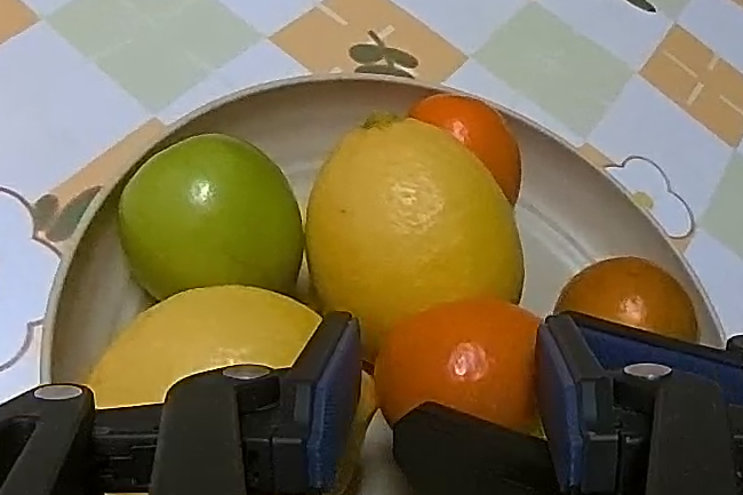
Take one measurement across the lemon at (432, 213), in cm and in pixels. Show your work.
True size ~ 5.1 cm
Opposite edges: (307, 263), (500, 187)
Apparent size = sqrt((500 - 307)**2 + (263 - 187)**2) = 207 px
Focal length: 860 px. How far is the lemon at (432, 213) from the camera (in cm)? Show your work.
Distance = focal length * true size / apparent size = 860 * 5.1 / 207 = 21.2 cm
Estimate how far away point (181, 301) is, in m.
0.17
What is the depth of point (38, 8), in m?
0.26
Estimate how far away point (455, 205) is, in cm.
20.2
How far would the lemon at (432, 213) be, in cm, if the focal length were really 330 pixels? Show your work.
Distance = focal length * true size / apparent size = 330 * 5.1 / 207 = 8.1 cm
